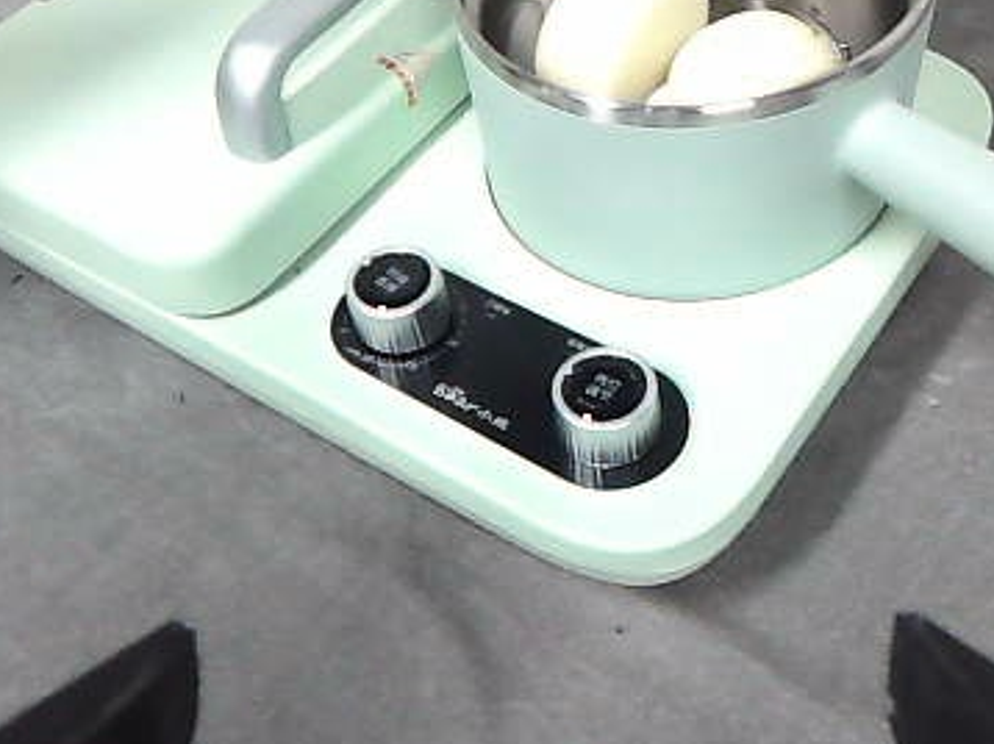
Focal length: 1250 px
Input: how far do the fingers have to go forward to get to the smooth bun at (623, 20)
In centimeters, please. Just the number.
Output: 32.2
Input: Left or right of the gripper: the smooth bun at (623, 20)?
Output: right
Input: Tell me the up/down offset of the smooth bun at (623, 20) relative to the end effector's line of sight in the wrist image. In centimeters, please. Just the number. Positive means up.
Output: 2.7
